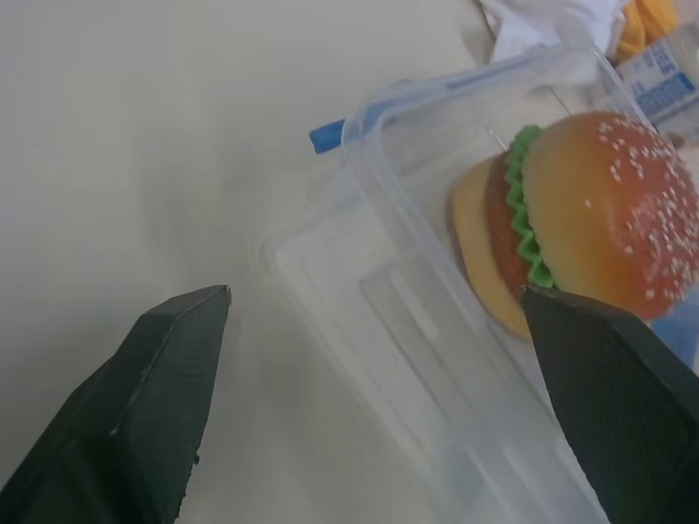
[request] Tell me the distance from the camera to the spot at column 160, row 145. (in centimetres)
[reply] 12.0
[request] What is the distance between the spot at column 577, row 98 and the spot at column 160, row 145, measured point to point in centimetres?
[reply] 26.8
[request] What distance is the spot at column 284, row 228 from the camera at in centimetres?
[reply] 13.1
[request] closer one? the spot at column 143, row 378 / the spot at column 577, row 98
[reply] spot at column 143, row 378
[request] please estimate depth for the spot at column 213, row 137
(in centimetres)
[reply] 12.9
